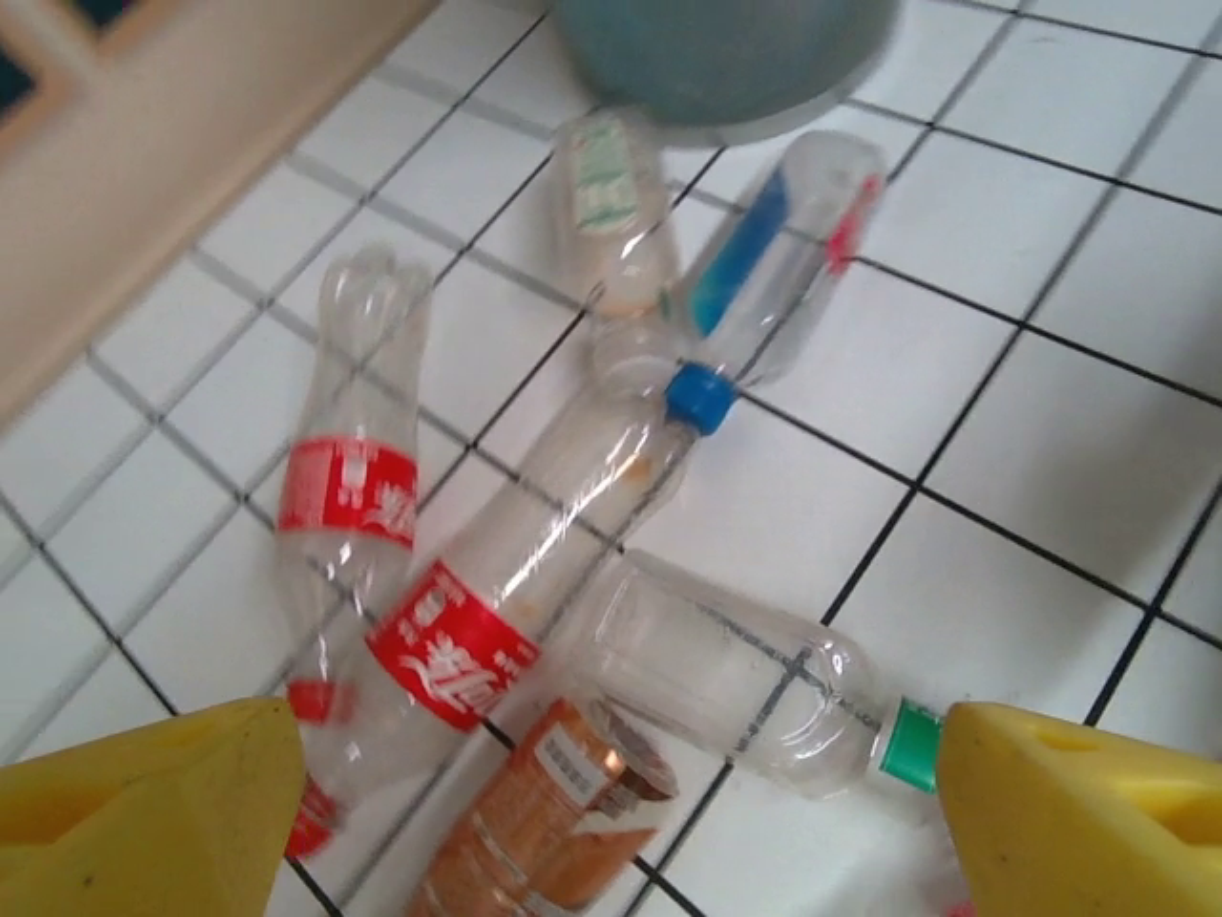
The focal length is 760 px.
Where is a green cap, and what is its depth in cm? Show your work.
Location: (909, 759)
Edges: (906, 782), (928, 710)
Span in the image = √((928 − 906)² + (782 − 710)²) = 75 px
Physical span ≈ 2.6 cm
Distance from the camera = focal length × physical span / span in the image = 760 × 2.6 / 75 = 26.3 cm
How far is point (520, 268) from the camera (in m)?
0.453
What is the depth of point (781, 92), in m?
0.423
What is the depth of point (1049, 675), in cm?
29.4
